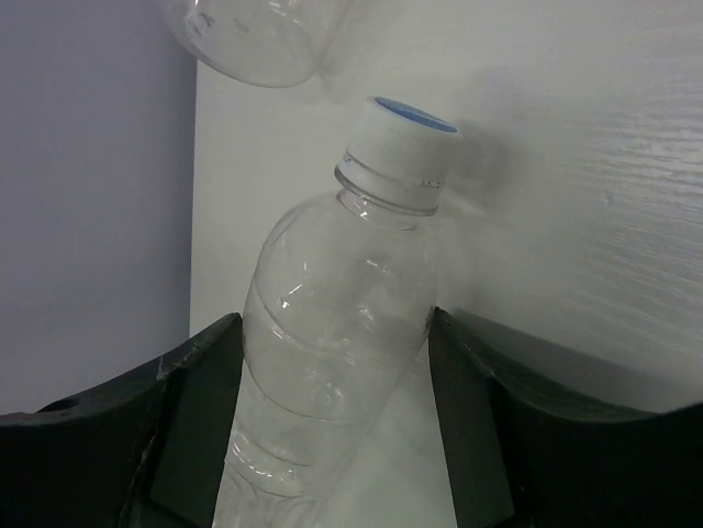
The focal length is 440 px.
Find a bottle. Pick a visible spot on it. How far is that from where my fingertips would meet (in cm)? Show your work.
Where the fingertips would meet: pixel (338, 323), depth ≈ 14.9 cm
Bottle: pixel (341, 301), depth ≈ 13.2 cm
Forward = object depth - fingertip depth = 13.2 - 14.9 = -1.7 cm
Right of the fingertips ≈ 0.1 cm
Down from the fingertips ≈ -0.9 cm
Straight-line distance = √(forward² + right² + down²) = √((-1.7)² + 0.1² + (-0.9)²) = 1.9 cm
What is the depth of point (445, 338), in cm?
12.3
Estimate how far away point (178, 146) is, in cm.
39.4
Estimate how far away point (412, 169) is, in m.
0.112
